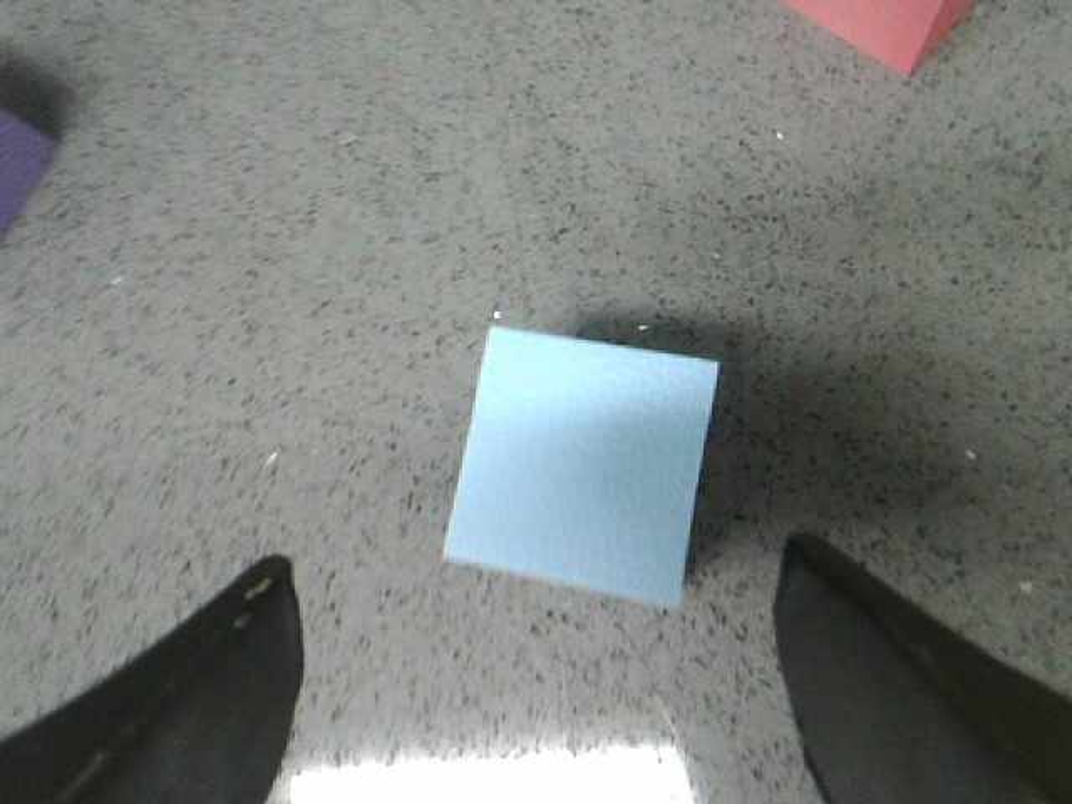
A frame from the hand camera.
The block located at column 575, row 494 has a width of 5.8 cm.
